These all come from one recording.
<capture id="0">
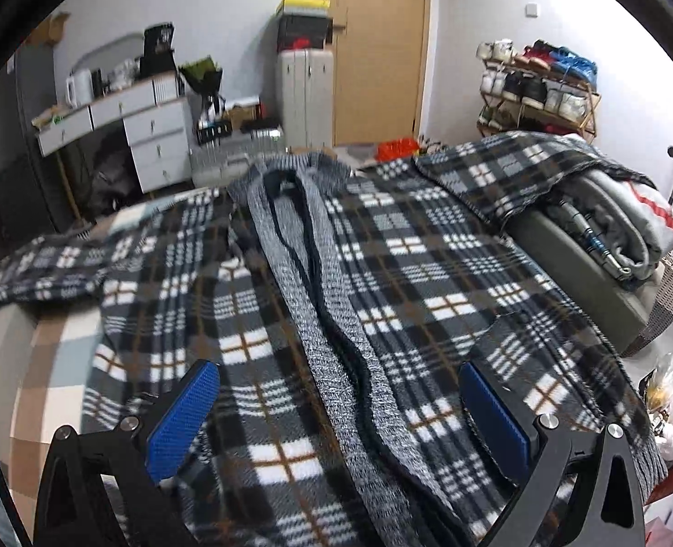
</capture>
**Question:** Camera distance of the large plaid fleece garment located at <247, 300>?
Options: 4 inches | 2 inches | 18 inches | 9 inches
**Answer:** 9 inches

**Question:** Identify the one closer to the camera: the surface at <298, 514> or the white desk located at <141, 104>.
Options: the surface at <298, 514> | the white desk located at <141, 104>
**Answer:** the surface at <298, 514>

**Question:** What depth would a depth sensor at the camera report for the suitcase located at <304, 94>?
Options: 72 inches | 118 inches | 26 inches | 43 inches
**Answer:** 43 inches

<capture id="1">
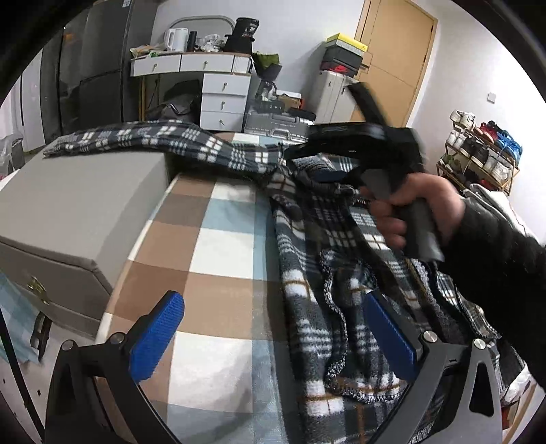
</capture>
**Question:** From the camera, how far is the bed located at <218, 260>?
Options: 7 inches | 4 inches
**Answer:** 7 inches

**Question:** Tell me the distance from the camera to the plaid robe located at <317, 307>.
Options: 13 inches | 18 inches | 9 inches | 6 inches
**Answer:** 6 inches

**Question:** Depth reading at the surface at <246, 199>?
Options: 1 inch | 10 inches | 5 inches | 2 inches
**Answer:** 10 inches

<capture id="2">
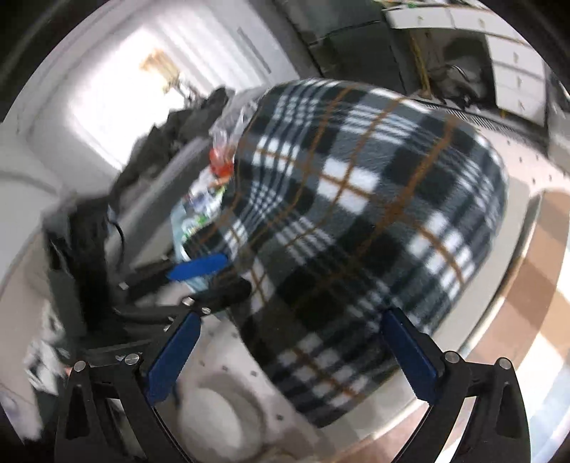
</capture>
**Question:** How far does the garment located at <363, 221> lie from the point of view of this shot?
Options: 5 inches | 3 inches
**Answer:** 5 inches

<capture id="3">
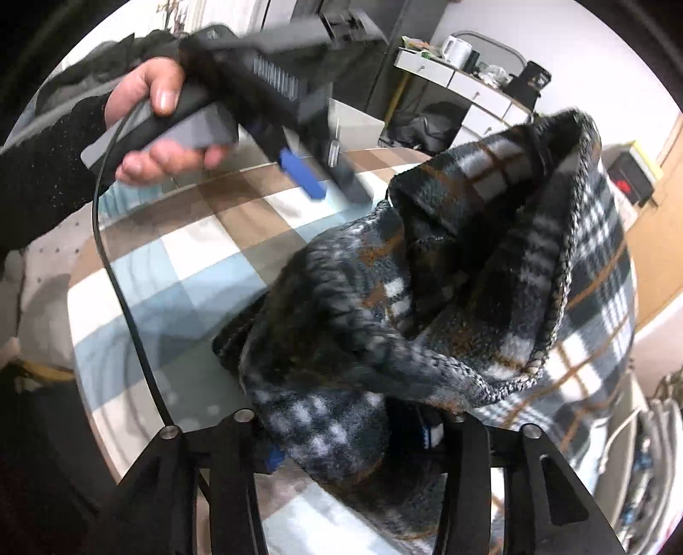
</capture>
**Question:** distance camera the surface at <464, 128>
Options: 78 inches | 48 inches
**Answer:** 48 inches

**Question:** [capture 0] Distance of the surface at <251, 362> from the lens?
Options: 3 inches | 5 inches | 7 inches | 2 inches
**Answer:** 7 inches

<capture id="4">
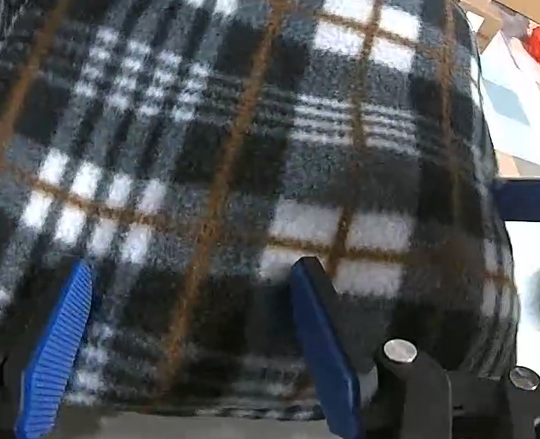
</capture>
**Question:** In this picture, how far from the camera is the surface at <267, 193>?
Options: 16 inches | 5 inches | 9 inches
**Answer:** 5 inches

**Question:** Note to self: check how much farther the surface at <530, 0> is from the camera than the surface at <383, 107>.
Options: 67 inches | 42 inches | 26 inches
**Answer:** 67 inches

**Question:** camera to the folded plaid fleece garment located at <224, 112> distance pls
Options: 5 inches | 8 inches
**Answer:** 5 inches

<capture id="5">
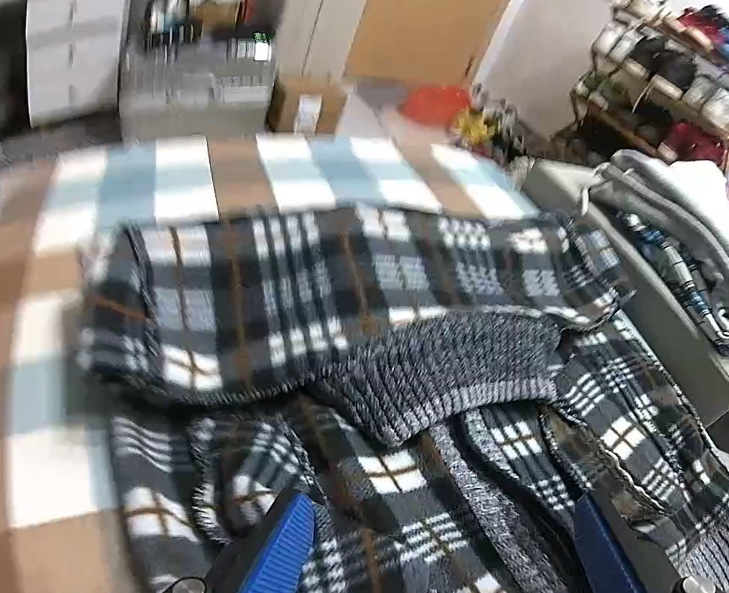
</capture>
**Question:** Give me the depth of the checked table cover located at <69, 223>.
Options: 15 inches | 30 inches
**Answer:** 15 inches

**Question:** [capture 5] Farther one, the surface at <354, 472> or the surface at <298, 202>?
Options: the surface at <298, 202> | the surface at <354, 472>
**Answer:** the surface at <298, 202>

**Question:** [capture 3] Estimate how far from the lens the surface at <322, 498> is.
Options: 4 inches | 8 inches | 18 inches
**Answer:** 4 inches

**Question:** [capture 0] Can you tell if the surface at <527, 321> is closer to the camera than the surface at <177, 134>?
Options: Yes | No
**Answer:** Yes

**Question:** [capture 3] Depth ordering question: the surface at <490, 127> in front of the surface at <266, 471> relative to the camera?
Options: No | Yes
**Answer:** No

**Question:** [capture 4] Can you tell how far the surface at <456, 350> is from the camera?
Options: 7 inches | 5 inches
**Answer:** 5 inches

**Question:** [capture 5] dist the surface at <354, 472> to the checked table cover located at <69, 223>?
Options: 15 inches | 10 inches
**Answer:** 15 inches

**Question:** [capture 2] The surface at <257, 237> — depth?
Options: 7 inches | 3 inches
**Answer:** 7 inches

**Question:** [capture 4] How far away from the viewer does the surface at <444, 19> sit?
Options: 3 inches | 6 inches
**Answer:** 6 inches

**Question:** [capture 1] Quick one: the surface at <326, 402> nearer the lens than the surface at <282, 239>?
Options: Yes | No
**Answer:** Yes

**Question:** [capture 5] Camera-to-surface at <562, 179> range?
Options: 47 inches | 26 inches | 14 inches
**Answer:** 26 inches

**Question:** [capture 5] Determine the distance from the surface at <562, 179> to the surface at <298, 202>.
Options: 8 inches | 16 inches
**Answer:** 16 inches

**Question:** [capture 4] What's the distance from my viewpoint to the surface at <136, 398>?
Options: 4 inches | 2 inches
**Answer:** 4 inches

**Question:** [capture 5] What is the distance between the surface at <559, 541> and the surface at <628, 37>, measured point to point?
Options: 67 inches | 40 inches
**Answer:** 67 inches

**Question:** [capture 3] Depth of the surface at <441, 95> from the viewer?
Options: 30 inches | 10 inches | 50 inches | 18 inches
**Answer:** 50 inches

